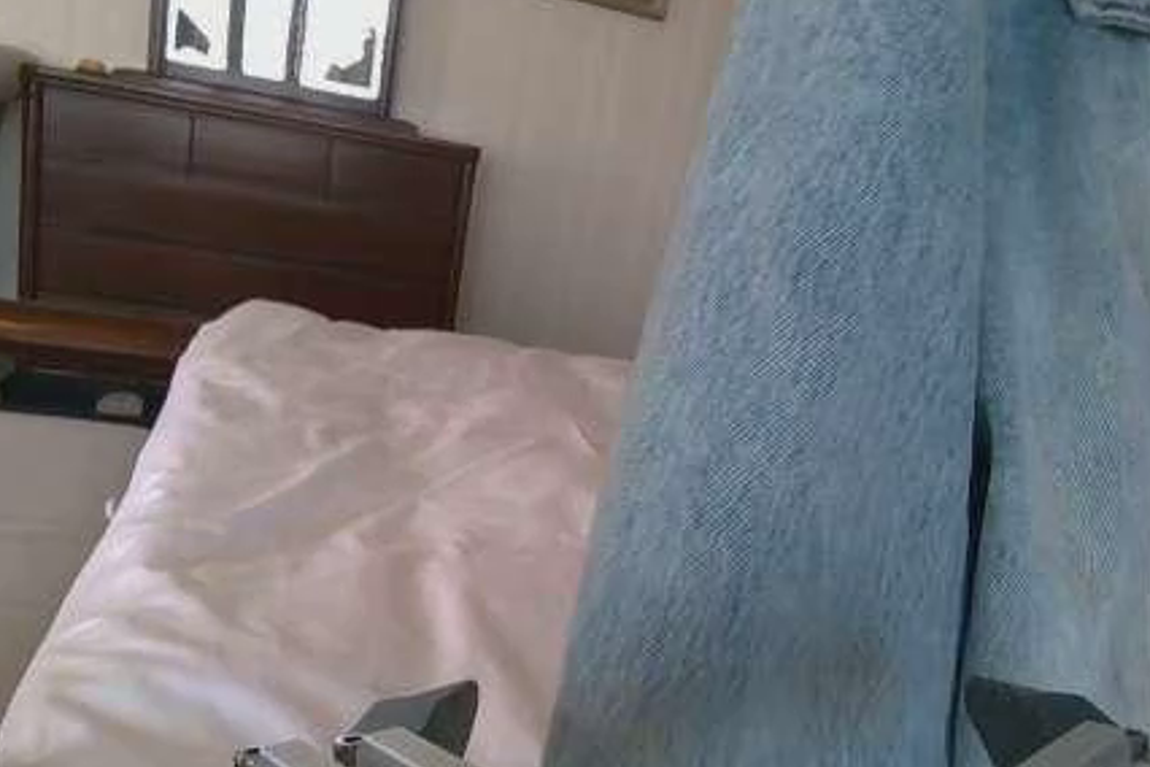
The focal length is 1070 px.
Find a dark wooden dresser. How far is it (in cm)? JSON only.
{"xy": [174, 198], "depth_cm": 287.3}
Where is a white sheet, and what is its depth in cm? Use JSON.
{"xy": [354, 517], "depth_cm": 93.4}
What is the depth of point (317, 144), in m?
2.936
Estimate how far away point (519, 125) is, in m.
3.503
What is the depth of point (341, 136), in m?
2.949
